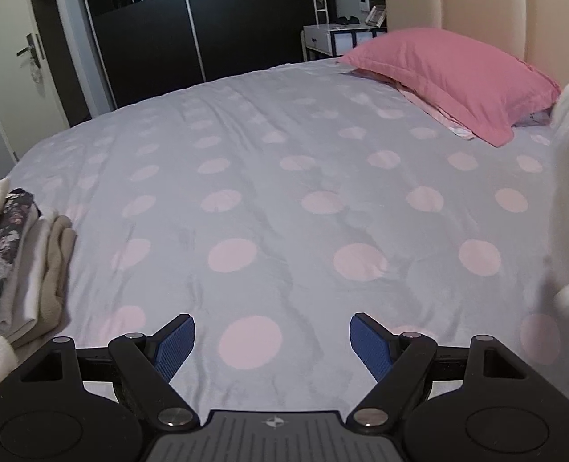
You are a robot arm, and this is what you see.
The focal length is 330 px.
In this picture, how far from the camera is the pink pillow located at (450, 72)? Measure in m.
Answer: 0.741 m.
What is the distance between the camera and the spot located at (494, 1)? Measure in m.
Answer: 0.769 m.
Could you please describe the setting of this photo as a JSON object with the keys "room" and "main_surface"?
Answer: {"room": "bedroom", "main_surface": "bed"}
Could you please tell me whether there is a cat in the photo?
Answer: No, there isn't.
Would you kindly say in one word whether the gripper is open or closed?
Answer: Open
